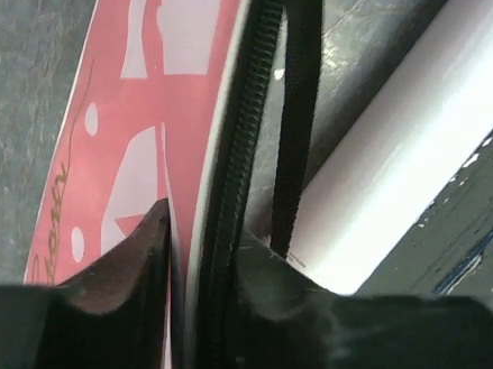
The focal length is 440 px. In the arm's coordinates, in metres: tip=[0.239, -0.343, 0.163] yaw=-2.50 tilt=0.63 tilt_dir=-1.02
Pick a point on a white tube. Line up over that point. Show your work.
White tube: at (484, 48)
Going straight down, the gripper lands at: (192, 205)
Offset right in the image ≈ 0.166 m
Offset up in the image ≈ 0.048 m
Image right, in the arm's axes = (cos(yaw), sin(yaw)) = (cos(-2.50), sin(-2.50)) = (-0.801, -0.598)
Image up, in the arm's axes = (-sin(yaw), cos(yaw)) = (0.598, -0.801)
Move = offset right × image right + offset up × image up = 0.166 × (-0.801, -0.598) + 0.048 × (0.598, -0.801) = (-0.104, -0.138) m
Target = tip + move = (0.239, -0.343) + (-0.104, -0.138) = (0.135, -0.481) m
Distance to move = √((-0.104)² + (-0.138)²) = 0.173 m
Lined up before the move (within 0.02 m)? 0.173 ≥ 0.02, so no
